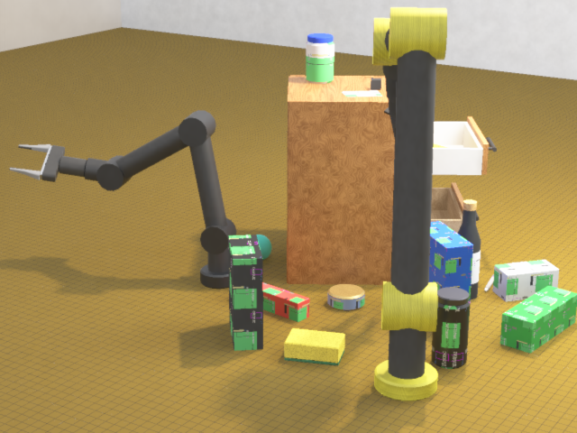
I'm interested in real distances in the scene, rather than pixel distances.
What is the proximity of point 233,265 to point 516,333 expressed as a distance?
2.000 feet

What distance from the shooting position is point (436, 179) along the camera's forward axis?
3.520 metres

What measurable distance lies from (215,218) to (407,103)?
2.373ft

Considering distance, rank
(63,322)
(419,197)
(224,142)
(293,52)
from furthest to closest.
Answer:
(293,52), (224,142), (63,322), (419,197)

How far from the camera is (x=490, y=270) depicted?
109.34 inches

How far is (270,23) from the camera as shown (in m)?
5.773

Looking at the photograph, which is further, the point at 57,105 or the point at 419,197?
the point at 57,105

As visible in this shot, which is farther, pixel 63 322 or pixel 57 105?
pixel 57 105

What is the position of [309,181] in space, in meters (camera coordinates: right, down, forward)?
(0.049, -0.081, 2.601)

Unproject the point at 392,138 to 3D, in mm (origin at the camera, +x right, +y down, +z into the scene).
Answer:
(240, -180, 2566)

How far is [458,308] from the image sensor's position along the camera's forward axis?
2.211 meters

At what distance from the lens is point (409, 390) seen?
2116 mm

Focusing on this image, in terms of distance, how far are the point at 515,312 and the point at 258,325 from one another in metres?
0.543

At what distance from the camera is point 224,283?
2648mm

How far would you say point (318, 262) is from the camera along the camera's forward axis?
2.665 m

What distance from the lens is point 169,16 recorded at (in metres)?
6.118

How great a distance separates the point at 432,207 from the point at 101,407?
1150 mm
